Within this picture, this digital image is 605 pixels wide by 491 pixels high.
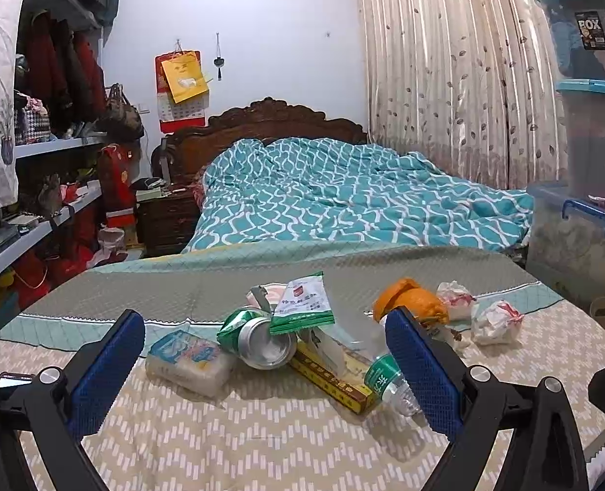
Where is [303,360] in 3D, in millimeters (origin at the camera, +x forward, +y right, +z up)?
(335, 3, -135)

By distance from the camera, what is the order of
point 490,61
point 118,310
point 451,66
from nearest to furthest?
point 118,310 → point 490,61 → point 451,66

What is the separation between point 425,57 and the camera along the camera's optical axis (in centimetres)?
163.7

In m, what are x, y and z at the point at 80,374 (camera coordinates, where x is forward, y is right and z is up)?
(0.063, -0.062, -0.039)

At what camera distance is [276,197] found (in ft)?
4.546

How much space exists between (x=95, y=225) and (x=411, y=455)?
7.038ft

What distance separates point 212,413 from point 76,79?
6.083ft

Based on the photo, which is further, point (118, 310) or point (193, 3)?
point (193, 3)

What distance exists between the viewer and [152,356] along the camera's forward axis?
0.993 ft

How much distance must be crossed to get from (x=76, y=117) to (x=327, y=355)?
191.4 cm

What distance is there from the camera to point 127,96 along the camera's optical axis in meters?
1.882

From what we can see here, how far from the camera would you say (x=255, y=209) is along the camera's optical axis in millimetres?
1185

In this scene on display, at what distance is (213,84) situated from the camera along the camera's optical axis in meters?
2.079

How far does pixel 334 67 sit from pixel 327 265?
2.329 metres

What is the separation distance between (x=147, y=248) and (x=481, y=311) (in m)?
2.068

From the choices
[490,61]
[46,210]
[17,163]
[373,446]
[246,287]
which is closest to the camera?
[373,446]

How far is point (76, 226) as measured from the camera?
55.91 inches

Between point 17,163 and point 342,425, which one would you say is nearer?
point 342,425

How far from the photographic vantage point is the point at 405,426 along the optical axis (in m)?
0.260

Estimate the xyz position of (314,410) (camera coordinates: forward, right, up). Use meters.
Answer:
(0.288, 0.017, -0.177)

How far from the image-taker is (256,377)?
1.099 feet

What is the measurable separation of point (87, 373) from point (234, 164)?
2.028m

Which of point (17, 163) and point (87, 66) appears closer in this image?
point (17, 163)
